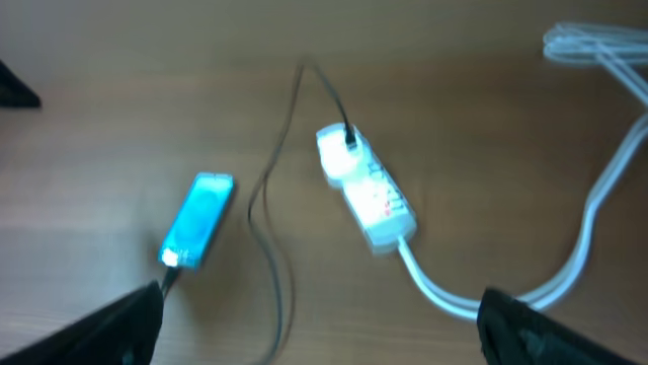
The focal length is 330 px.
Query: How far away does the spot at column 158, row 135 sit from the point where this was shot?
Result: Depth: 61.2 cm.
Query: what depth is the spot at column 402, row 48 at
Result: 64.1 cm, roughly.
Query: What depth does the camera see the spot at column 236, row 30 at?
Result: I'd estimate 64.2 cm.
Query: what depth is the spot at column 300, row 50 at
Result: Roughly 66.5 cm from the viewpoint.
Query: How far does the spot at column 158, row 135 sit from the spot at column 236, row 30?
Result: They're about 25.2 cm apart.
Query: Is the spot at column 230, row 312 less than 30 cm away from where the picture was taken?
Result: no
